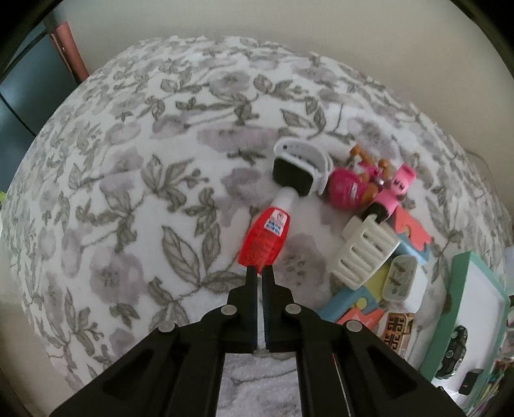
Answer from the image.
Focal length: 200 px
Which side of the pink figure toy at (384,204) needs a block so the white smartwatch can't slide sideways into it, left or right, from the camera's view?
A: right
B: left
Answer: B
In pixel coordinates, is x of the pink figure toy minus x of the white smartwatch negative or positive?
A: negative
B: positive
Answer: B
